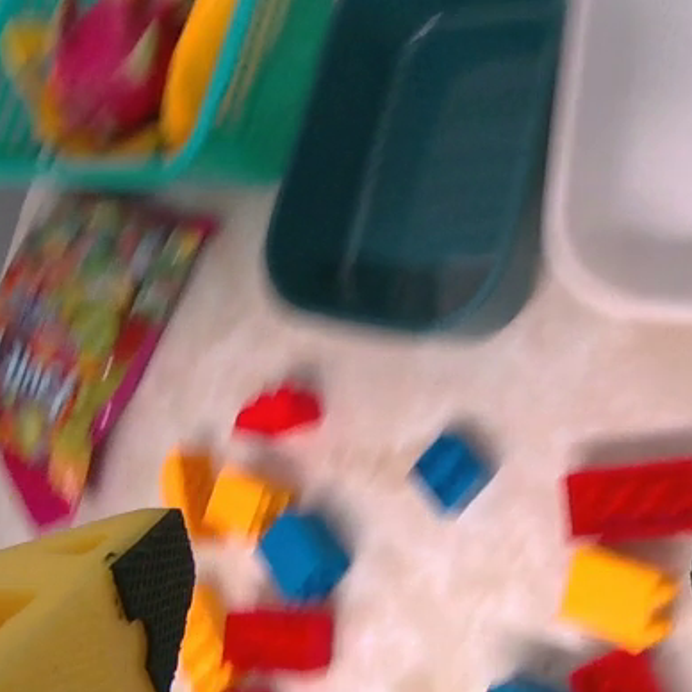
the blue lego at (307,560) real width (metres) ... 0.049
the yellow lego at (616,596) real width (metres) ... 0.047
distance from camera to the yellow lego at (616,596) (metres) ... 0.300
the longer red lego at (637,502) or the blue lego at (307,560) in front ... longer red lego
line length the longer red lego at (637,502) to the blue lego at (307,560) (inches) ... 7.2
